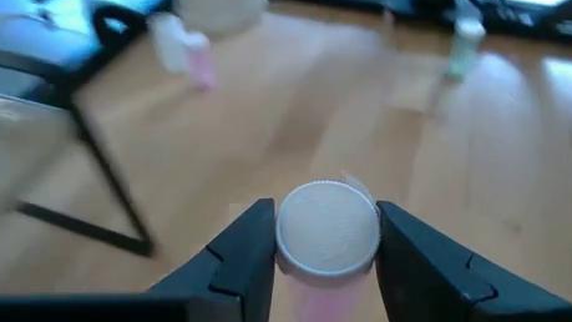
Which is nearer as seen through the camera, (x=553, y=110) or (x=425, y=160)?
(x=425, y=160)

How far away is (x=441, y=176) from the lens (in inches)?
14.59

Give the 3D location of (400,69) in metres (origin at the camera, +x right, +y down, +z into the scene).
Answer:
(0.139, -0.111, 0.485)

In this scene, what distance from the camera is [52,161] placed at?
0.207 metres

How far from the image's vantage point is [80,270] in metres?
0.320

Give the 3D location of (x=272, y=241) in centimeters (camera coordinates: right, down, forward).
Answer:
(-0.3, 1.8, 8.9)

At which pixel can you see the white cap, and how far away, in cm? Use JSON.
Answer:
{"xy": [327, 227], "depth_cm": 10.1}

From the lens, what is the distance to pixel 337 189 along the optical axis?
0.108 metres

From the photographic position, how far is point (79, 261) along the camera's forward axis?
32.5cm

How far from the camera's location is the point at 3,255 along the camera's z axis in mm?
330

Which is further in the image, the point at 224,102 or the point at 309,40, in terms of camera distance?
the point at 309,40

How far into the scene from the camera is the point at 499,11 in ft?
1.717

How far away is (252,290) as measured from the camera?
71mm

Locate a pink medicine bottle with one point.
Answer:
(325, 293)

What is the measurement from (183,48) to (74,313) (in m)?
0.430

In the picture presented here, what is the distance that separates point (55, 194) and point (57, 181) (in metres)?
0.015

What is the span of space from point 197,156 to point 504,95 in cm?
34.2

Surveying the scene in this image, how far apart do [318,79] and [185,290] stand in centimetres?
43.5

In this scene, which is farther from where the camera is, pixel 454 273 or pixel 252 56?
pixel 252 56
